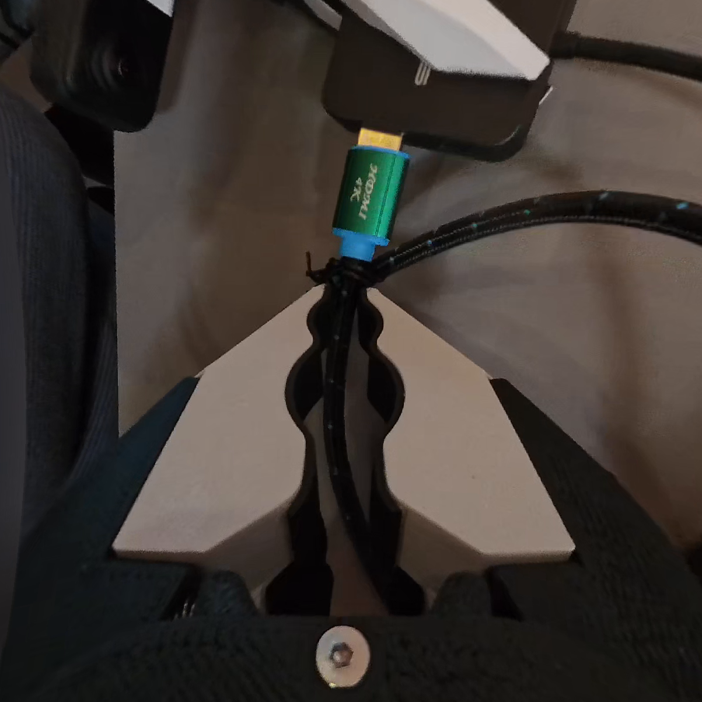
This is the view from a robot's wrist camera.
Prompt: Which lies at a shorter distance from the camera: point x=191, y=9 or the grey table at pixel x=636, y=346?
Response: grey table at pixel x=636, y=346

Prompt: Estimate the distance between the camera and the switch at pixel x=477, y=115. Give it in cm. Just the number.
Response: 12.1

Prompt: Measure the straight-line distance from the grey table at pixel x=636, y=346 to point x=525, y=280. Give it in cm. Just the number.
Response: 3.6

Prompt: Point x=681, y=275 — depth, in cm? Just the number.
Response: 12.6

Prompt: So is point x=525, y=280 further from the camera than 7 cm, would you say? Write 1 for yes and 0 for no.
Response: 1

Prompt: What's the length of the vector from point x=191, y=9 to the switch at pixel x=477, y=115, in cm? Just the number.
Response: 22.4

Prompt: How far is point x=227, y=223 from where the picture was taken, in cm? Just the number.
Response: 21.5

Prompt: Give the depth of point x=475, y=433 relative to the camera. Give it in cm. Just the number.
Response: 8.4

